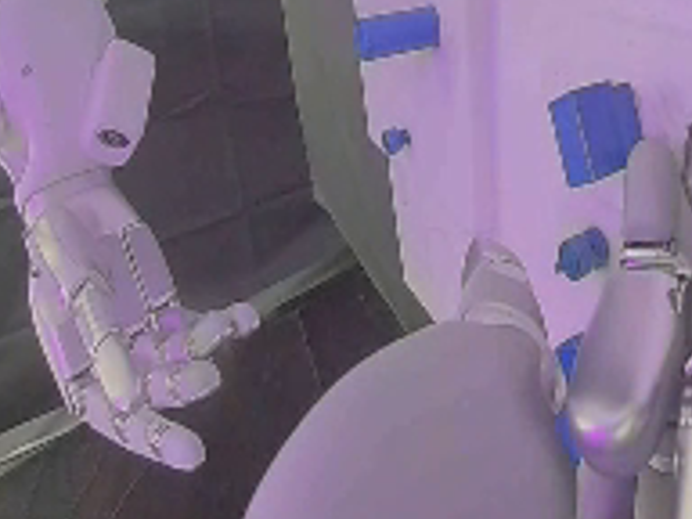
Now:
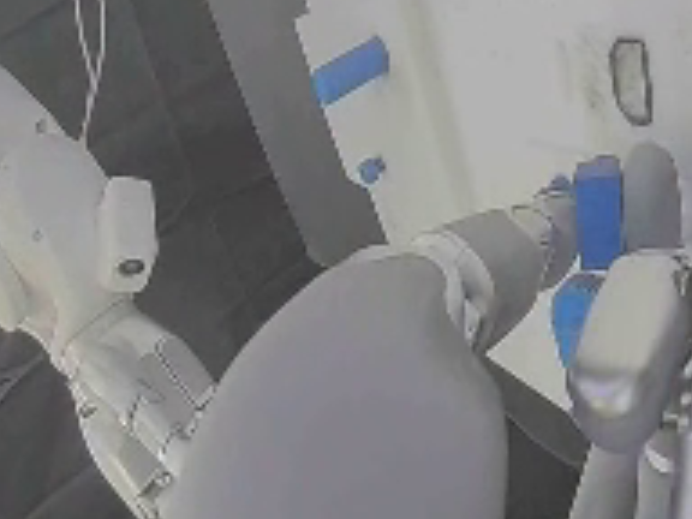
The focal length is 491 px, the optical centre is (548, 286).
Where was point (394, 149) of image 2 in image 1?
[424, 128]
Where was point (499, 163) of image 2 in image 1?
[532, 188]
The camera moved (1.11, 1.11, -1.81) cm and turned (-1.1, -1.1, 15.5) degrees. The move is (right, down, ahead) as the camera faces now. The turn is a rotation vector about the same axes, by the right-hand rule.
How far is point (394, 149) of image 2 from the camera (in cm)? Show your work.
In image 1: (424, 128)
Lens distortion: too large to triangulate
Depth ≈ 27.9 cm
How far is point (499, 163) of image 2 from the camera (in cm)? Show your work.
In image 1: (532, 188)
Lens distortion: too large to triangulate
Depth ≈ 23.3 cm
